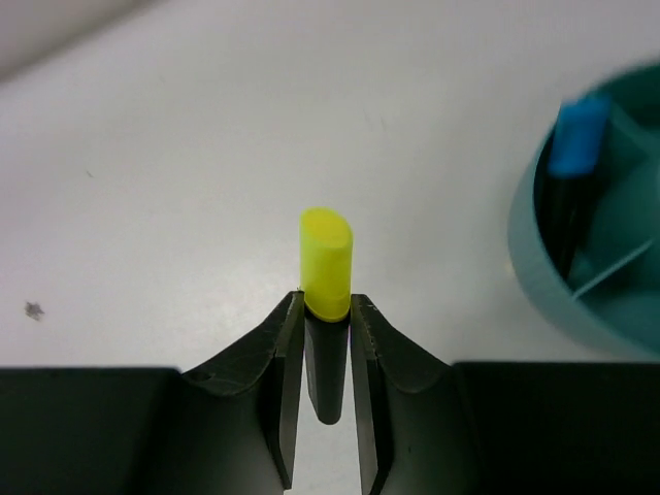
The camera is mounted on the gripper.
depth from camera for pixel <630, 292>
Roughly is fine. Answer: Roughly 9 inches.
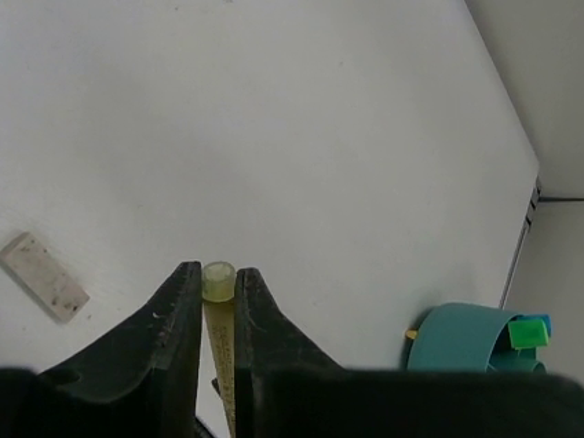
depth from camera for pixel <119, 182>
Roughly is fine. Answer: Roughly 13 inches.
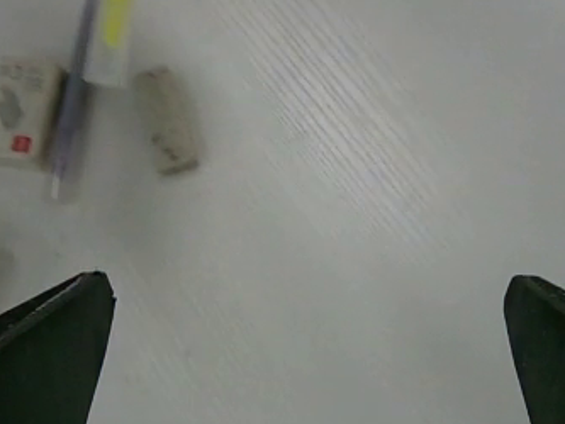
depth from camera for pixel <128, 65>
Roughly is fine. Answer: Roughly 14 inches.
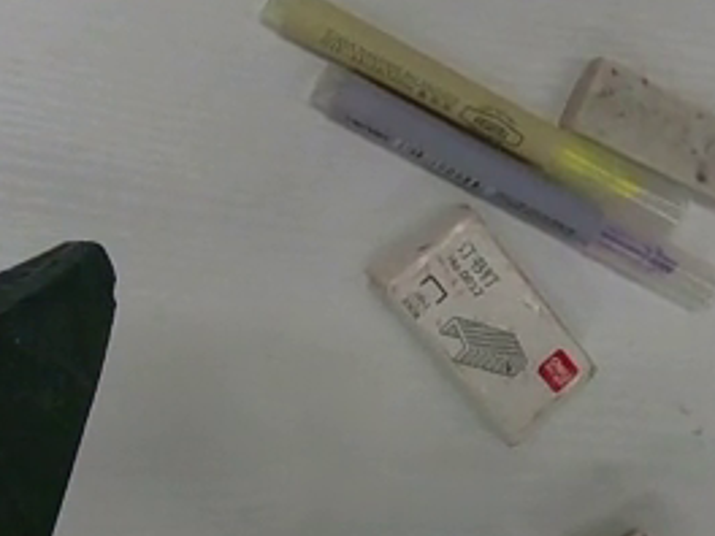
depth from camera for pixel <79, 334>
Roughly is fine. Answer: Roughly 6 inches.
